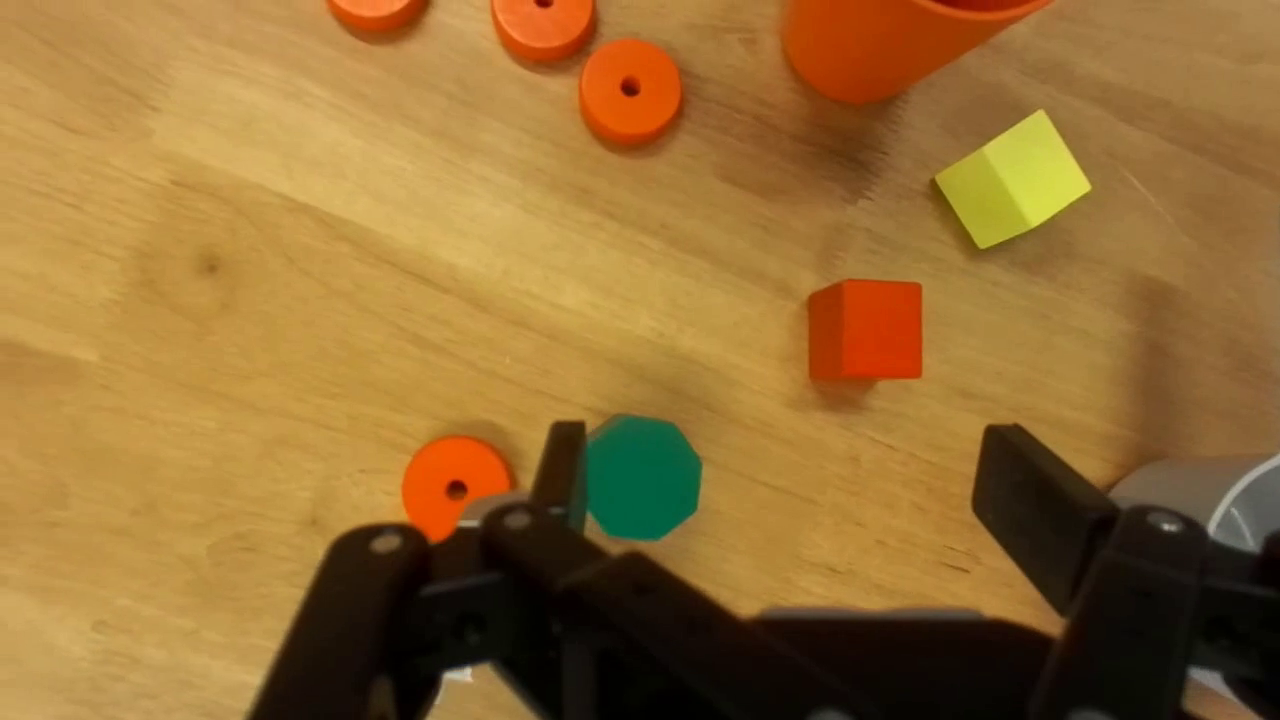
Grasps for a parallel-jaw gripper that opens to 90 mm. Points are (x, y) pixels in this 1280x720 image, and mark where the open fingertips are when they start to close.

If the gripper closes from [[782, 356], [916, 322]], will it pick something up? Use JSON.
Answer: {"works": true}

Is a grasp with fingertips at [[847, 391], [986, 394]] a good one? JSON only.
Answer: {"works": false, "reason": "finger_hits_object"}

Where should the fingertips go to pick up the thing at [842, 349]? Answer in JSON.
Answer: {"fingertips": [[844, 234], [863, 439]]}

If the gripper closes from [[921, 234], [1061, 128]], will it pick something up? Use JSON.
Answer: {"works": true}

